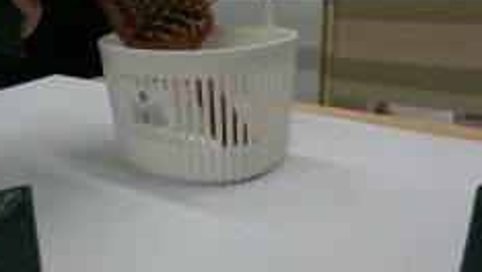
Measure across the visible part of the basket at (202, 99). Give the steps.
Actual span ≈ 14.1 cm
Opposite edges: (110, 92), (294, 55)
Apparent span = √((294 - 110)² + (92 - 55)²) = 188 px
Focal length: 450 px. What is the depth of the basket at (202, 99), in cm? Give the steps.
Depth = focal length × actual span / apparent span = 450 × 14.1 / 188 = 33.8 cm
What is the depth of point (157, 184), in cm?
34.9
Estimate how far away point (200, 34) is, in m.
0.350
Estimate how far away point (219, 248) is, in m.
0.267
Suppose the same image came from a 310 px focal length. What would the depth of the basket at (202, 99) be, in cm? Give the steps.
Depth = focal length × actual span / apparent span = 310 × 14.1 / 188 = 23.2 cm
